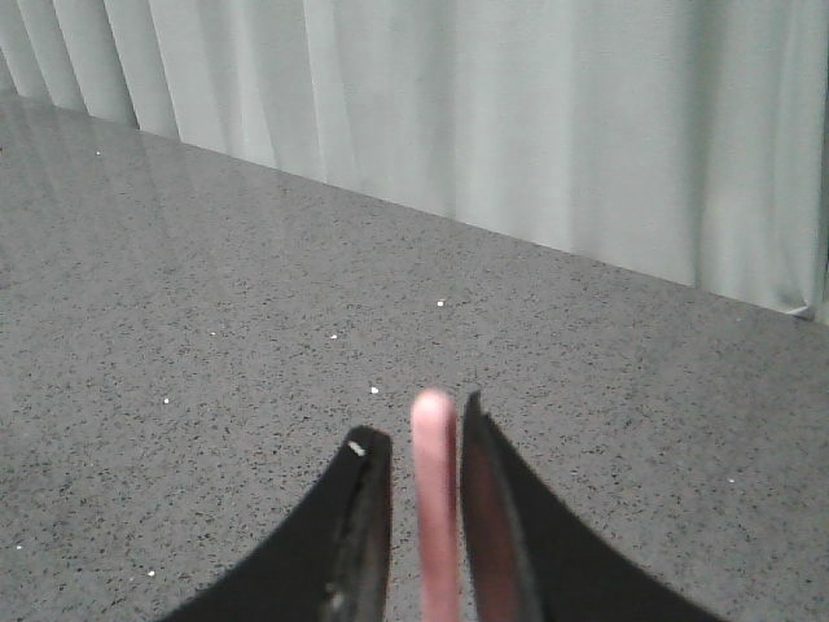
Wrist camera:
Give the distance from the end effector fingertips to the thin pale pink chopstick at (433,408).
around 1.3 centimetres
